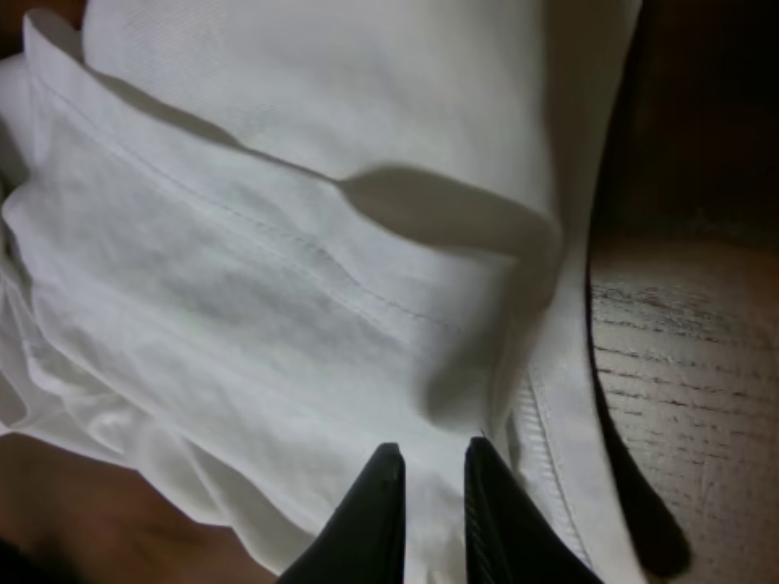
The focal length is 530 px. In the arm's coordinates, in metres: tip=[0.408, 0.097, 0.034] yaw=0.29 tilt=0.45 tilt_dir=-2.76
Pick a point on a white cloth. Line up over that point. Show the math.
White cloth: pixel (260, 289)
Spot straight below the gripper: (491, 384)
Offset right in the image ≈ -0.068 m
Offset up in the image ≈ 0.009 m
Image right, in the arm's axes = (cos(yaw), sin(yaw)) = (cos(0.29), sin(0.29)) = (0.958, 0.286)
Image up, in the arm's axes = (-sin(yaw), cos(yaw)) = (-0.286, 0.958)
Move = offset right · image right + offset up · image up = -0.068 · (0.958, 0.286) + 0.009 · (-0.286, 0.958) = (-0.068, -0.011) m
New position = tip + move = (0.408, 0.097) + (-0.068, -0.011) = (0.340, 0.086) m
Length of the move = √((-0.068)² + (-0.011)²) = 0.069 m
Lined up to begin with (within 0.02 m)? 0.069 ≥ 0.02, so no
